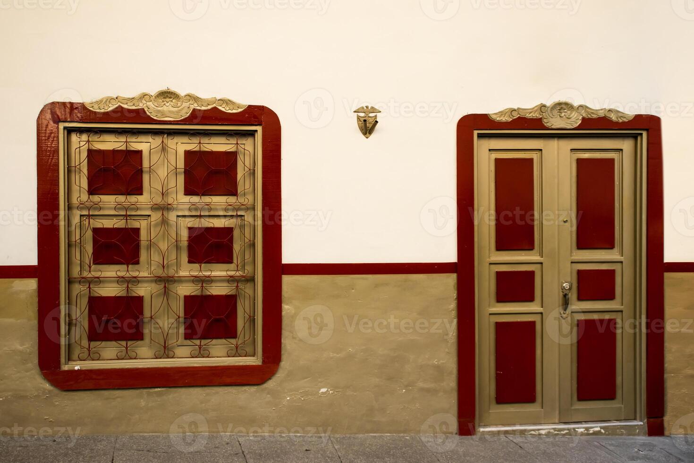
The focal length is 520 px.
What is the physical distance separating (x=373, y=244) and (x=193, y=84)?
5.64 feet

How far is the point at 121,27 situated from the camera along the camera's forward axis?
12.1 feet

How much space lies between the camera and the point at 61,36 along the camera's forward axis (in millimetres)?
3664

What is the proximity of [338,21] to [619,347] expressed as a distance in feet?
10.6

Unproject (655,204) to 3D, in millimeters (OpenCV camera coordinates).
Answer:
(2305, -203, 3922)

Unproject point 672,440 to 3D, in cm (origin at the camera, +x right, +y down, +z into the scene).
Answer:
(241, 155, 389)

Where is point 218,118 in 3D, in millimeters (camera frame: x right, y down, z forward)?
(-910, -800, 3713)

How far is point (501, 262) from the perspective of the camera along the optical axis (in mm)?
3941

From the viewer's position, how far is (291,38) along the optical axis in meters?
3.78

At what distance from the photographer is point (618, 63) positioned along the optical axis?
3.92 metres

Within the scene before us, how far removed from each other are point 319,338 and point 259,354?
1.46 ft

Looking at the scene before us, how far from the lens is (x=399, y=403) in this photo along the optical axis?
12.6 feet

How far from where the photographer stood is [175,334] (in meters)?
3.80

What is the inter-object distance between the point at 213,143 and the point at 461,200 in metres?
1.85

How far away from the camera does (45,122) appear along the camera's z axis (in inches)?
142

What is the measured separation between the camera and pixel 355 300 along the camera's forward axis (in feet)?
12.6

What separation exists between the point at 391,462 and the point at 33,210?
2.98 metres

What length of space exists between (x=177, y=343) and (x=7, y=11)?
260 cm
